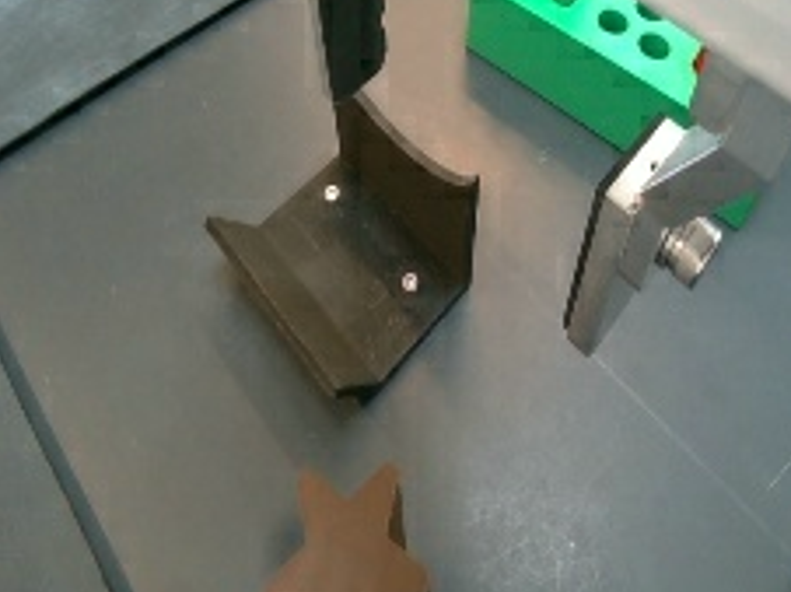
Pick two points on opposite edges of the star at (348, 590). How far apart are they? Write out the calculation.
True span ~ 5.2 cm
Opposite edges: (267, 590), (428, 590)
Apparent span = 428 - 267 = 161 px
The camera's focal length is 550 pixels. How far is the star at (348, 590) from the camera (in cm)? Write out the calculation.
Depth = focal length * true span / apparent span = 550 * 5.2 / 161 = 17.8 cm
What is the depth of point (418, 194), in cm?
32.8
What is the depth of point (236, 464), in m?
0.296
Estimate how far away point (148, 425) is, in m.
0.304
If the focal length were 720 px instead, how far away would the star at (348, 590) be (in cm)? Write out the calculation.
Depth = focal length * true span / apparent span = 720 * 5.2 / 161 = 23.3 cm
